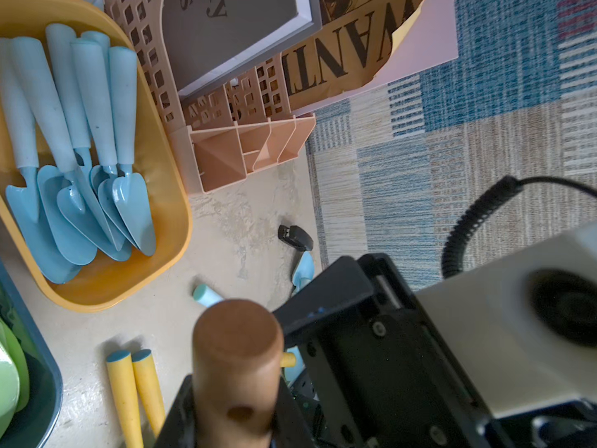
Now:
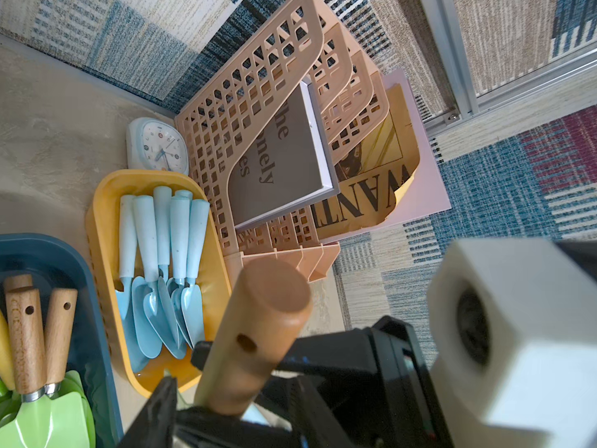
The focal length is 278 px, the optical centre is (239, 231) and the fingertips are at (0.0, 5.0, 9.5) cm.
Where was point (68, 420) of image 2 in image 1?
out of view
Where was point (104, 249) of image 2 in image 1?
out of view
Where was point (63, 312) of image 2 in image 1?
out of view
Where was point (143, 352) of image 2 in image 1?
[69, 260]
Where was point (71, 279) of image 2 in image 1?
out of view
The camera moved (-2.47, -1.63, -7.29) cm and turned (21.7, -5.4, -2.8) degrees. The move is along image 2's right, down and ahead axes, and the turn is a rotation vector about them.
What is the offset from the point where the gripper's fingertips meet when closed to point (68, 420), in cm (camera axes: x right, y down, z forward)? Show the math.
Same point in image 1: out of view, so can't triangulate
Depth ≈ 24.5 cm
Right of the camera ≈ -15.0 cm
Down from the camera ≈ 15.7 cm
Offset = (right, down, depth) - fingertips = (-15.0, 15.7, 24.5) - (0.0, 5.0, 9.5) = (-15.0, 10.7, 15.0) cm
Between the fingers? no
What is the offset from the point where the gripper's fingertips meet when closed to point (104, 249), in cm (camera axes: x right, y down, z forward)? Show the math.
Same point in image 1: out of view, so can't triangulate
Depth ≈ 28.0 cm
Right of the camera = (x - centre x) · depth / focal length = (104 - 239) · 28.0 / 278 = -13.6 cm
Down from the camera = (y - centre y) · depth / focal length = (249 - 231) · 28.0 / 278 = 1.8 cm
Offset = (right, down, depth) - fingertips = (-13.6, 1.8, 28.0) - (0.0, 5.0, 9.5) = (-13.6, -3.2, 18.5) cm
Between the fingers? no
